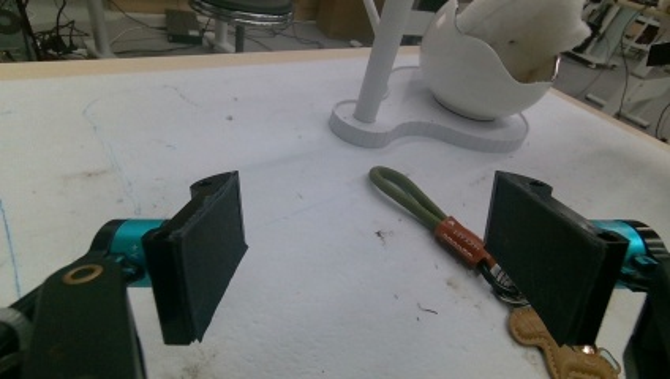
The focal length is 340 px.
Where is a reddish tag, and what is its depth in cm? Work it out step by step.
Pixel: (457, 239)
Edges: (440, 224), (491, 266)
Span in pixels = √((491 - 440)² + (266 - 224)²) = 66 px
True span ≈ 3.8 cm
Distance = focal length × true span / span in pixels = 340 × 3.8 / 66 = 19.6 cm
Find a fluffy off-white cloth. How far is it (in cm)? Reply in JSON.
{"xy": [531, 29], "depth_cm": 30.4}
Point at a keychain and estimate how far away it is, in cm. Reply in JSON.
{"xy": [575, 362], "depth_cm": 17.2}
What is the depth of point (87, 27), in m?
1.601
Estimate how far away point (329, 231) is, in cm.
21.0
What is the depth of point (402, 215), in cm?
23.6
